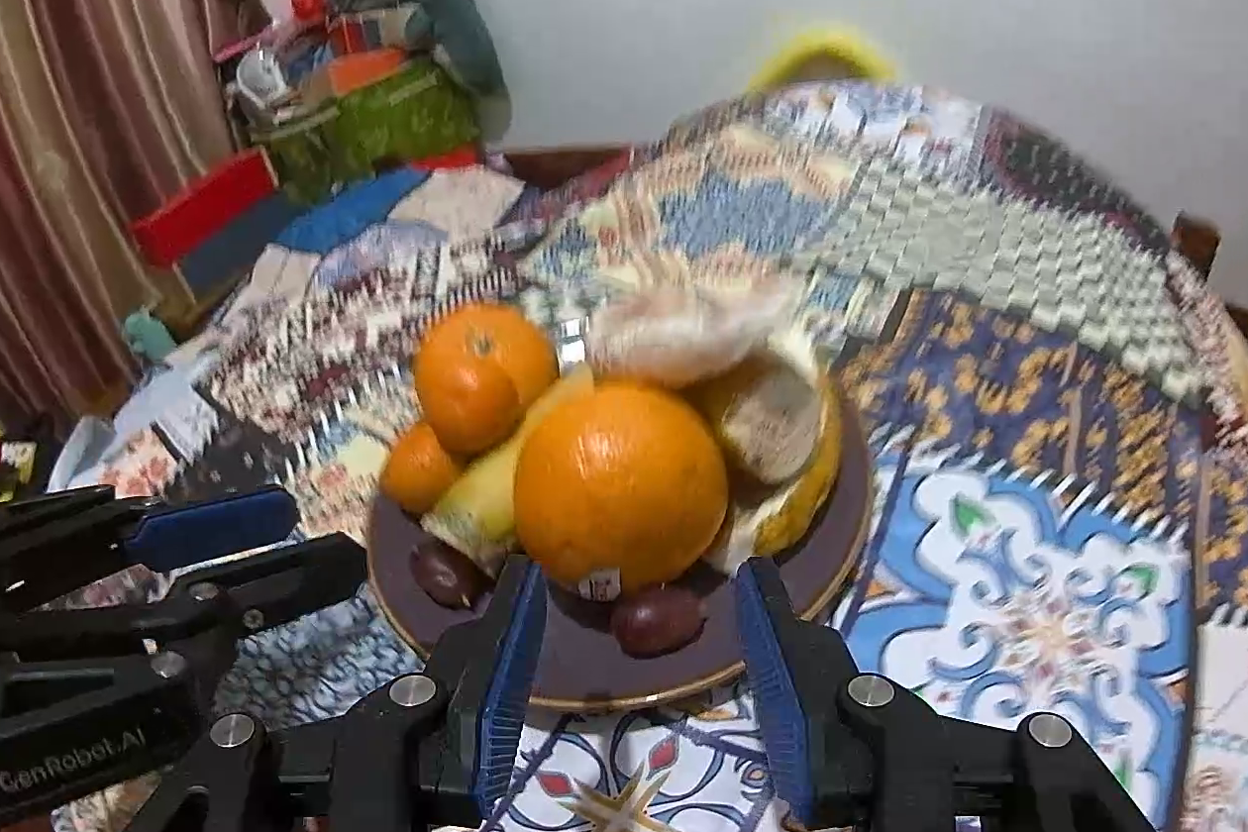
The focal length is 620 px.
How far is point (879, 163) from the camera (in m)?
0.430
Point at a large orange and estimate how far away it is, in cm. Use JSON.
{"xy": [622, 492], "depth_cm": 16.3}
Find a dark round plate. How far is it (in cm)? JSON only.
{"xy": [583, 672], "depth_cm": 17.2}
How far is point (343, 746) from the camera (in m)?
0.064
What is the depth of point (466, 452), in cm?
21.6
